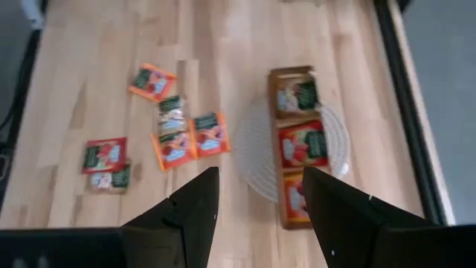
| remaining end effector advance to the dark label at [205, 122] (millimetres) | 326 |
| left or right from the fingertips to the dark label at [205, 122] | left |
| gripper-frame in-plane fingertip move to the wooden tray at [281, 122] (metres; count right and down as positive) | 0.05, 0.06 |
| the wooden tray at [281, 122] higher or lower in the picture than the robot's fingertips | higher |
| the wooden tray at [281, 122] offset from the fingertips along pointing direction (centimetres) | 27 |
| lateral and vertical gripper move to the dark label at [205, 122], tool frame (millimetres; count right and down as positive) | -79, 80 |
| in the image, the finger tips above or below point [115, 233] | above |
